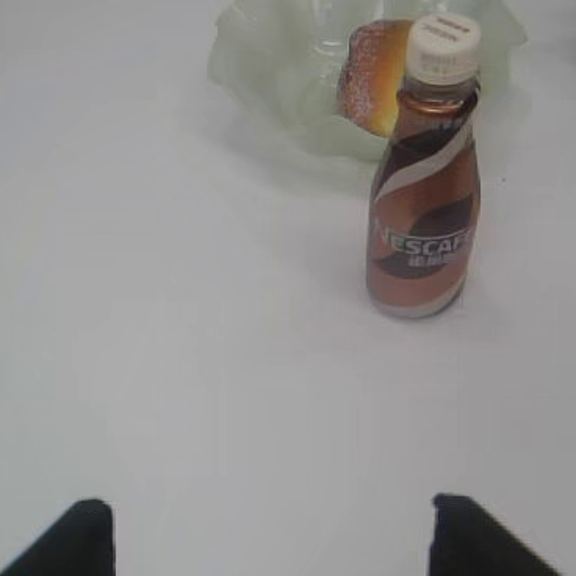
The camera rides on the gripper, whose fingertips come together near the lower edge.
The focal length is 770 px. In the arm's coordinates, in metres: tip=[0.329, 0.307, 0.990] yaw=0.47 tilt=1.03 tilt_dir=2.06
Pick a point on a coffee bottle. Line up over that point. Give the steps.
Coffee bottle: pixel (424, 188)
Going straight down, the gripper lands: below the image
Gap right in the image ~ 0.072 m
Gap up in the image ~ 0.246 m
Image right, in the arm's axes = (cos(yaw), sin(yaw)) = (cos(0.47), sin(0.47)) = (0.892, 0.453)
Image up, in the arm's axes = (-sin(yaw), cos(yaw)) = (-0.453, 0.892)
Move = gap right * image right + gap up * image up = 0.072 * (0.892, 0.453) + 0.246 * (-0.453, 0.892) = (-0.047, 0.252) m
Target = tip + move = (0.329, 0.307) + (-0.047, 0.252) = (0.282, 0.559) m
Length of the move = sqrt((-0.047)**2 + 0.252**2) = 0.256 m
Lined up to begin with (within 0.02 m)? 0.256 >= 0.02, so no
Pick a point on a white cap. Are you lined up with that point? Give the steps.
White cap: pixel (442, 46)
Going straight down, the gripper lands: below the image
Gap right in the image ~ 0.073 m
Gap up in the image ~ 0.260 m
Image right, in the arm's axes = (cos(yaw), sin(yaw)) = (cos(0.47), sin(0.47)) = (0.892, 0.453)
Image up, in the arm's axes = (-sin(yaw), cos(yaw)) = (-0.453, 0.892)
Move = gap right * image right + gap up * image up = 0.073 * (0.892, 0.453) + 0.260 * (-0.453, 0.892) = (-0.053, 0.265) m
Target = tip + move = (0.329, 0.307) + (-0.053, 0.265) = (0.276, 0.572) m
Length of the move = sqrt((-0.053)**2 + 0.265**2) = 0.270 m
Lined up (within 0.02 m)? 0.270 >= 0.02, so no
